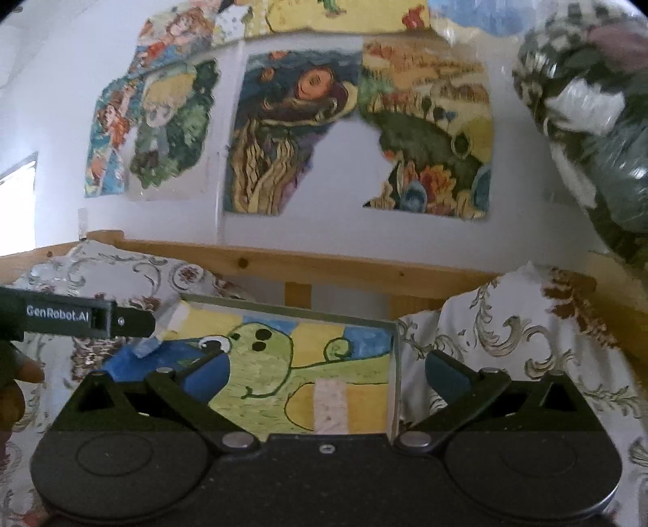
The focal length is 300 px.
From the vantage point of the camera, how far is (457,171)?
496mm

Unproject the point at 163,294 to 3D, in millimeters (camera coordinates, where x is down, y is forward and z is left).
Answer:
(24, 449, 274)

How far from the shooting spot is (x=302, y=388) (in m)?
0.340

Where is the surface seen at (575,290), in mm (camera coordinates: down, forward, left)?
(15, 300, -327)

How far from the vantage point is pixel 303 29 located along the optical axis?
0.481 meters

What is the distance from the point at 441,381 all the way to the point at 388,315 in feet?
1.371

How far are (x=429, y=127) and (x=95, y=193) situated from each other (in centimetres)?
89.2

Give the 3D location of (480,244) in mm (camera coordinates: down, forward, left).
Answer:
(-66, 513, -286)

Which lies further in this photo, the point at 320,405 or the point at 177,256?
the point at 177,256

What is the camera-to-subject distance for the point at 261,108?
1.768ft

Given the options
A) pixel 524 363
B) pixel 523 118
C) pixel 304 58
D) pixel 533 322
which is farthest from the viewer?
pixel 304 58

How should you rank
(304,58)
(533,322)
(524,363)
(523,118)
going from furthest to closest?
1. (304,58)
2. (523,118)
3. (533,322)
4. (524,363)

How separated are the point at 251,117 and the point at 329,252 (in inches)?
12.81

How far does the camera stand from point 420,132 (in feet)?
1.620

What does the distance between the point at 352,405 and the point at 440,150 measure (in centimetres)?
45.5

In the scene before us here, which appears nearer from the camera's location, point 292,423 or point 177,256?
point 292,423

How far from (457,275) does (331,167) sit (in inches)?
11.78

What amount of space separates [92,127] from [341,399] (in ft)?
3.330

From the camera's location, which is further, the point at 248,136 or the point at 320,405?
the point at 248,136

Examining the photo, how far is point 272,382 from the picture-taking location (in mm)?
347

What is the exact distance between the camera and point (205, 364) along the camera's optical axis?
0.102 meters

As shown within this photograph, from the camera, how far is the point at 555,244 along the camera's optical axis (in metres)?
0.476

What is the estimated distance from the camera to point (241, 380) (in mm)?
347
